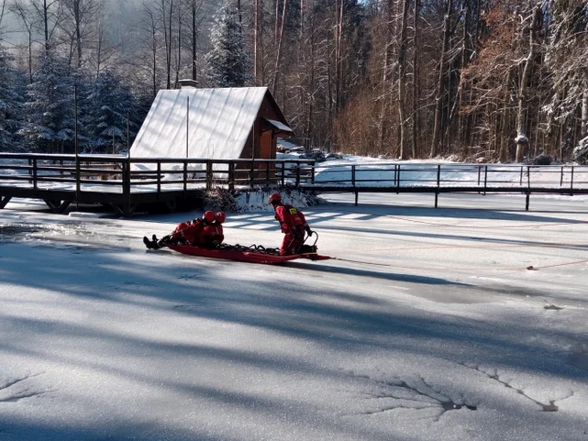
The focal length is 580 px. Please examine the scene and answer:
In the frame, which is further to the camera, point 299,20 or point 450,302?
point 299,20

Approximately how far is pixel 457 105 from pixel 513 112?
6029mm

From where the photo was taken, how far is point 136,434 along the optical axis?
3147 millimetres

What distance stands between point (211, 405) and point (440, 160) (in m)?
31.0

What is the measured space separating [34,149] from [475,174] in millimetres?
29280

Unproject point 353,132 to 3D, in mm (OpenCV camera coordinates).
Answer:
(4699, -6941, 45792)

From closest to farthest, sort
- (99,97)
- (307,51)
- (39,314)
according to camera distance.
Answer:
(39,314) < (99,97) < (307,51)

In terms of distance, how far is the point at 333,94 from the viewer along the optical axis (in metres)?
52.6

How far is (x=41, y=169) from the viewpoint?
48.8ft

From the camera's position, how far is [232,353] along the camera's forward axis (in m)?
4.46

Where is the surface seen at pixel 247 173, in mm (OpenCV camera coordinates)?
(-1602, -1596, 19769)

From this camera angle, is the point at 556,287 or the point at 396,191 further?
the point at 396,191

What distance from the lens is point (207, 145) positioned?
22.0 metres

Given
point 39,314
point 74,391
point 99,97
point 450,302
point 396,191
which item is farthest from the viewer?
point 99,97

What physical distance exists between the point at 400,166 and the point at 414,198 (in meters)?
8.81

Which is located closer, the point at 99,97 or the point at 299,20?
the point at 99,97

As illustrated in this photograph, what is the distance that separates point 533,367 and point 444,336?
86 centimetres

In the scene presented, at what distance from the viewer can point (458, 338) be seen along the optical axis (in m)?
5.01

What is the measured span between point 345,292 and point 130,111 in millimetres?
38398

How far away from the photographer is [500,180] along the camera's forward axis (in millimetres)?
26612

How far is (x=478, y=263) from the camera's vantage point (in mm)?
8749

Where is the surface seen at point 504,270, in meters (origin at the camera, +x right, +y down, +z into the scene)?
(2.98, 0.70, 8.23)

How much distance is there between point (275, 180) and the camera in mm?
20311
